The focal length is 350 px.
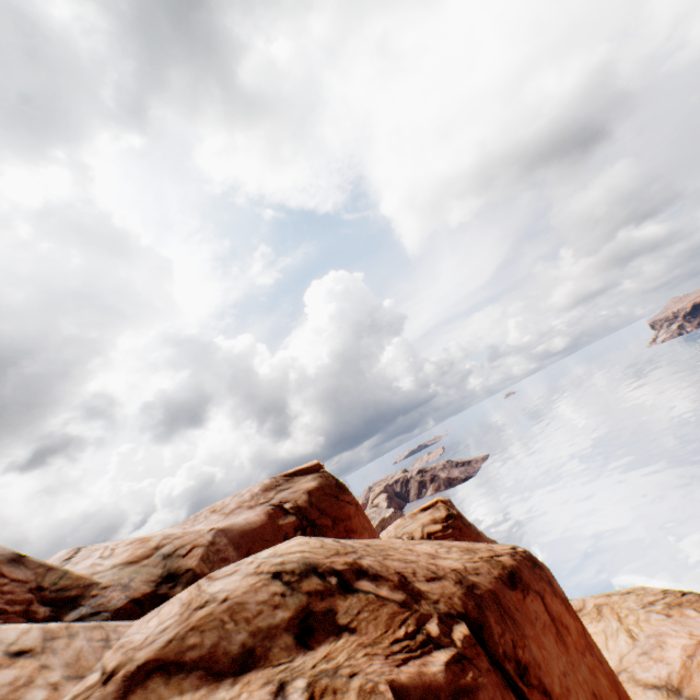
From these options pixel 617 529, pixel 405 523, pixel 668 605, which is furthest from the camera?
pixel 617 529

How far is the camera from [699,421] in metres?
69.9

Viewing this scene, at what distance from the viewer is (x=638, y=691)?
12812mm

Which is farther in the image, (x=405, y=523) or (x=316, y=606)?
(x=405, y=523)

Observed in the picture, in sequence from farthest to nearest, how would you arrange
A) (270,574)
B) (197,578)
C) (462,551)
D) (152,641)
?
(462,551), (197,578), (270,574), (152,641)

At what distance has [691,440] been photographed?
211 feet

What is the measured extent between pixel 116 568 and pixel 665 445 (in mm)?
89704

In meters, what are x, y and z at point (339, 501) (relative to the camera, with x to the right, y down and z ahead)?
(-0.52, 7.55, 17.45)

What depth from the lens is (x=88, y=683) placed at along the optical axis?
19.1 ft

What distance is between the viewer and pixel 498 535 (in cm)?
6894

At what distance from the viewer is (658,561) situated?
1607 inches

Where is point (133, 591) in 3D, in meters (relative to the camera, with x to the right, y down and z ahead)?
(-5.77, 6.44, 9.35)

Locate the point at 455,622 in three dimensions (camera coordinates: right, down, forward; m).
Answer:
(2.28, 5.89, 7.55)

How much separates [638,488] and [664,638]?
58.6 meters

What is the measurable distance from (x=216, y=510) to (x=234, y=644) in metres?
11.2

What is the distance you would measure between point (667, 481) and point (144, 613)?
243 feet

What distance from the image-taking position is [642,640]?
13.9 metres

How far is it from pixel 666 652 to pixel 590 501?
60.5 meters

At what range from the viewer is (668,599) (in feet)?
50.9

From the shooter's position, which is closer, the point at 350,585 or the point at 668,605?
the point at 350,585

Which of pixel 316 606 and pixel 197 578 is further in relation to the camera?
pixel 197 578

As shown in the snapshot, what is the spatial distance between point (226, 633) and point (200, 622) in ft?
1.89

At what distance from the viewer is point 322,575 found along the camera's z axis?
27.1 feet
